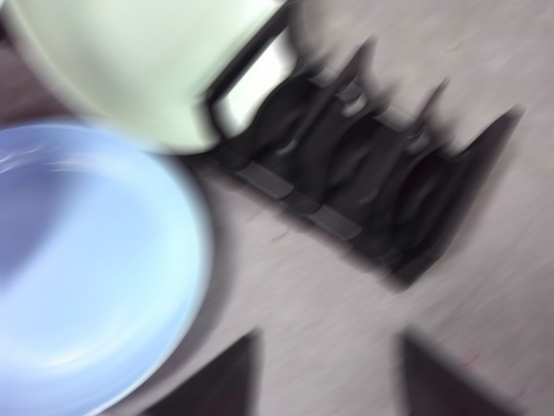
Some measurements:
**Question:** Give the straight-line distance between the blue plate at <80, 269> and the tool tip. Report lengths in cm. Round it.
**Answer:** 24

